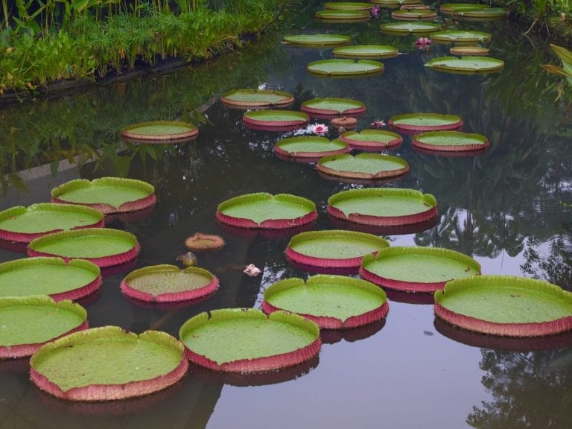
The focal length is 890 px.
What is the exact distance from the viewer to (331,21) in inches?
495

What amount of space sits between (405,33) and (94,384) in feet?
30.2

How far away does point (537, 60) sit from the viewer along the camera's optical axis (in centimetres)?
951

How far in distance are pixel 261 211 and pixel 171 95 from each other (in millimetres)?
3230

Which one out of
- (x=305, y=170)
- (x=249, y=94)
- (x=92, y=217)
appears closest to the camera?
(x=92, y=217)

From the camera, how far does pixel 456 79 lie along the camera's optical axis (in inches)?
335

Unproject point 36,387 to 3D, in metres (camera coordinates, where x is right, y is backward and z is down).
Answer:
(-0.85, -3.00, 0.59)

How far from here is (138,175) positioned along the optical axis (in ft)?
18.0

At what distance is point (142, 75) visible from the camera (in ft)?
27.3

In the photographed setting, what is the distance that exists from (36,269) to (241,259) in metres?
0.94

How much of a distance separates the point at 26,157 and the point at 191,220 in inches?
68.2

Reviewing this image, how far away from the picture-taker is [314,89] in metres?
8.14

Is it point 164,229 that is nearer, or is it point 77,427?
point 77,427

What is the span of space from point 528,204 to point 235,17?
18.3ft

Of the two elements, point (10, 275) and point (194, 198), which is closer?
point (10, 275)

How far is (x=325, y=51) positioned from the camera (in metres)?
10.3

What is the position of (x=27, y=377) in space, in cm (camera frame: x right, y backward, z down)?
(-90, -308, 57)

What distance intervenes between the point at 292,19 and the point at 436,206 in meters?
8.21

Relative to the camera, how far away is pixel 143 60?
28.0 feet

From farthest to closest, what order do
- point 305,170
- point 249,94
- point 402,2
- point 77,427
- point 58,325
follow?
1. point 402,2
2. point 249,94
3. point 305,170
4. point 58,325
5. point 77,427

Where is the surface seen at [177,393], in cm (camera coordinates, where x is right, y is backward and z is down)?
(-36, -297, 60)

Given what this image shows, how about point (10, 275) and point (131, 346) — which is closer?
point (131, 346)

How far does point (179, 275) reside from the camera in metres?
3.85
